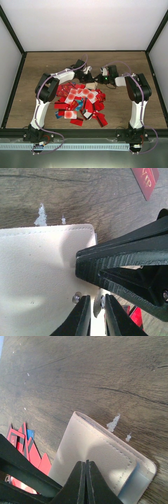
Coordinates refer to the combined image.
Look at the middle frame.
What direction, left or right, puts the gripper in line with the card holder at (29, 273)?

left

